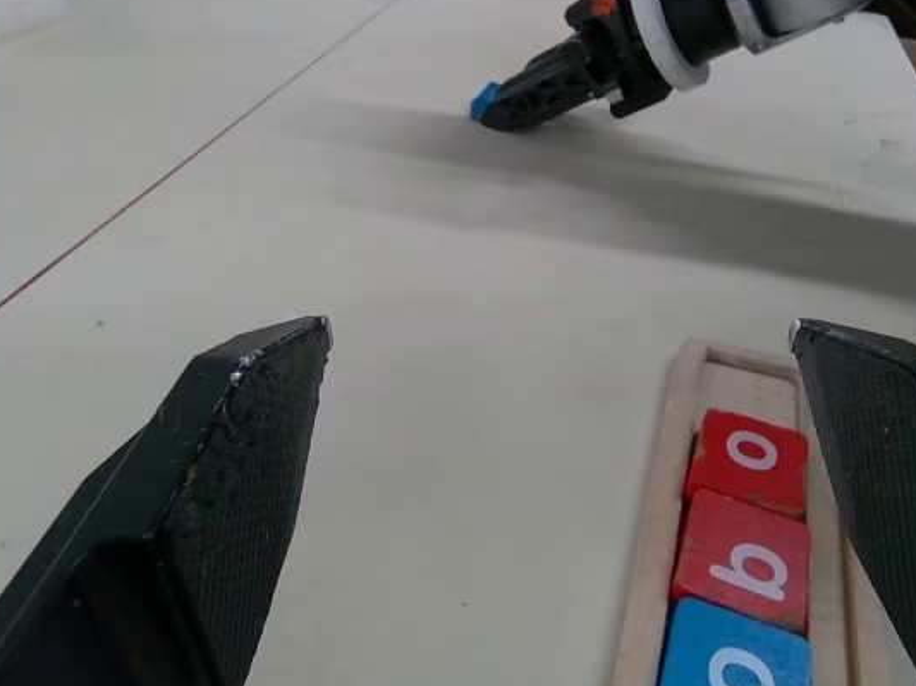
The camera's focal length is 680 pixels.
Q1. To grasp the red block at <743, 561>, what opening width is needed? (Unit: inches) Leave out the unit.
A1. 1.3

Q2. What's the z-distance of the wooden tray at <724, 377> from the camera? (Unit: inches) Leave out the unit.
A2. 9.1

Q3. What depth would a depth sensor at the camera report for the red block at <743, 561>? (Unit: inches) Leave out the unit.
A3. 6.8

